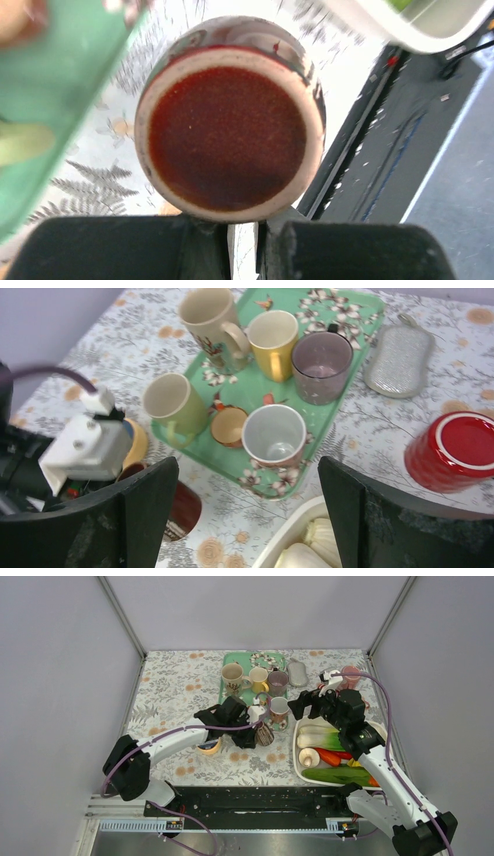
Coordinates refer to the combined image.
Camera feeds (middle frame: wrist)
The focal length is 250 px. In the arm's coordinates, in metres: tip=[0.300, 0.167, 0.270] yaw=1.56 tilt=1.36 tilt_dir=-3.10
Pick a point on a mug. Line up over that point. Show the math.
Mug: at (183, 512)
Going straight down, the gripper lands at: (289, 522)
Gap right in the picture ≈ -0.103 m
Gap up in the picture ≈ -0.005 m (measured in the arm's xy plane; from this camera angle, the point appears above the landing spot)
Picture right, in the arm's axes = (cos(yaw), sin(yaw)) = (cos(1.56), sin(1.56)) = (0.011, 1.000)
Picture up, in the arm's axes = (-sin(yaw), cos(yaw)) = (-1.000, 0.011)
Move = gap right * picture right + gap up * picture up = -0.103 * (0.011, 1.000) + (-0.005) * (-1.000, 0.011) = (0.004, -0.103) m
New position = tip + move = (0.300, 0.167) + (0.004, -0.103) = (0.304, 0.064) m
Distance to move = sqrt(0.004^2 + (-0.103)^2) = 0.103 m
Lined up to begin with (within 0.02 m)? 0.103 >= 0.02, so no
